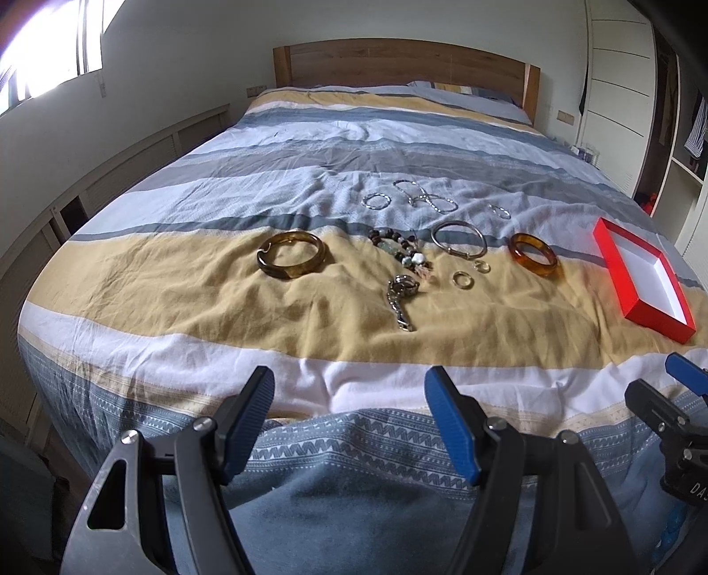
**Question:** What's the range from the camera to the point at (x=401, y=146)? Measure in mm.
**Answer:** About 578 mm.

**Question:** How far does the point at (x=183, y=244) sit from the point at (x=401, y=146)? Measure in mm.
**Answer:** roughly 527 mm

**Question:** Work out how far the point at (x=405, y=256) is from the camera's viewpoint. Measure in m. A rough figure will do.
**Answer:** It's 0.29 m away.

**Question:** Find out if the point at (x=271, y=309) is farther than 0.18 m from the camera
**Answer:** yes

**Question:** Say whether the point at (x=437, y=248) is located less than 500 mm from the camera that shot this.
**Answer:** yes

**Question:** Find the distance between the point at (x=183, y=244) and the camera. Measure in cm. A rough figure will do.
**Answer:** About 32 cm from the camera.

